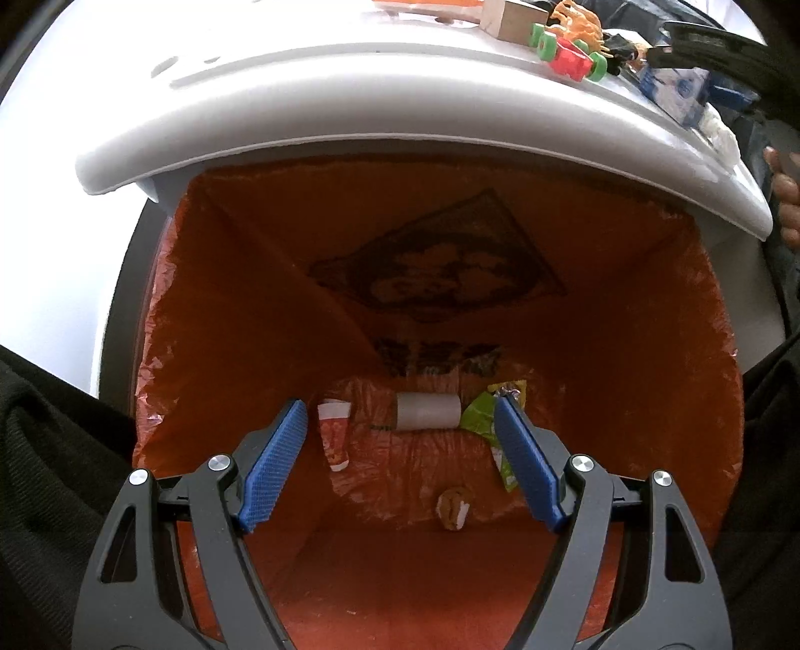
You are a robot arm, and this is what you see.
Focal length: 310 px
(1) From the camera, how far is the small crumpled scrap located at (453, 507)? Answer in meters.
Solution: 0.313 meters.
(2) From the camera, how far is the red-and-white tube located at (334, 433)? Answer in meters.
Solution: 0.327 meters.
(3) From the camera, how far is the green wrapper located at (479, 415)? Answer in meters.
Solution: 0.350 meters.
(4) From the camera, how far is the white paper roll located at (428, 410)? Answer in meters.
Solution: 0.345 meters.
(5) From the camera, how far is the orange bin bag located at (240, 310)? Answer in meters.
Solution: 0.175 meters.
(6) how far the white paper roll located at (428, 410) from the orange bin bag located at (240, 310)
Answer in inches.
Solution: 9.4 inches.
